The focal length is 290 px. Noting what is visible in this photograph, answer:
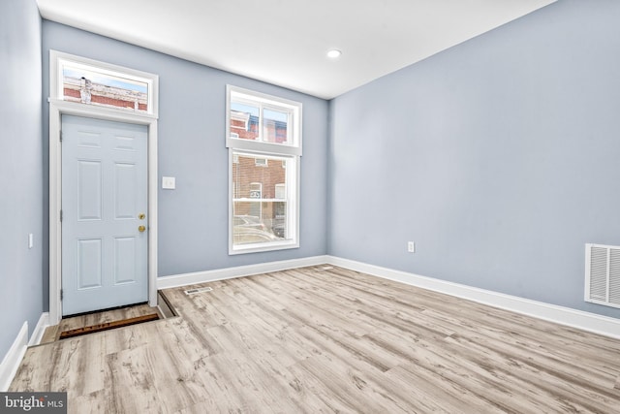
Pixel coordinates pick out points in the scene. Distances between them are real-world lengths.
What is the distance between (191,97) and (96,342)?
2.98 metres

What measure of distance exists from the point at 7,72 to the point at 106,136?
58.0 inches

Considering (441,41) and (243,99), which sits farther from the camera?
(243,99)

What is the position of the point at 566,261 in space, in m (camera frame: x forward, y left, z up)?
(2.71, -2.36, -0.50)

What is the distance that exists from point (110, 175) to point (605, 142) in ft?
15.7

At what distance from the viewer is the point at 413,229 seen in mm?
4012

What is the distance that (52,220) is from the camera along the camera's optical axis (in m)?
2.92

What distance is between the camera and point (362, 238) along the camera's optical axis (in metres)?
4.75

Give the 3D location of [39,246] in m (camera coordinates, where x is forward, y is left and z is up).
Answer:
(2.76, 2.54, -0.37)

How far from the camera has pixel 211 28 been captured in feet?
10.5

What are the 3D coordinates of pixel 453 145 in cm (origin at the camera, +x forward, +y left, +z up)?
(356, -174, 74)

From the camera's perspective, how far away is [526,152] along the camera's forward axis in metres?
2.95

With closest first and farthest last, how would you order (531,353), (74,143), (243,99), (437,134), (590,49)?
1. (531,353)
2. (590,49)
3. (74,143)
4. (437,134)
5. (243,99)

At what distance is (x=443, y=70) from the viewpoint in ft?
12.0

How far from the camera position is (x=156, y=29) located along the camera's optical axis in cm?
319

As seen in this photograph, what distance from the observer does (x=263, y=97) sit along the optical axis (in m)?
4.60

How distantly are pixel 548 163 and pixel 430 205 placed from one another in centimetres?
129

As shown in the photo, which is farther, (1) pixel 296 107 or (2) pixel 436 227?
(1) pixel 296 107

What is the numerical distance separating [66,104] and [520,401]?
175 inches

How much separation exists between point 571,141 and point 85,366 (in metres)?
4.30

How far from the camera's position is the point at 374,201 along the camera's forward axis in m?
4.56

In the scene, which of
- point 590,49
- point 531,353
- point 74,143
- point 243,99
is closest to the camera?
point 531,353
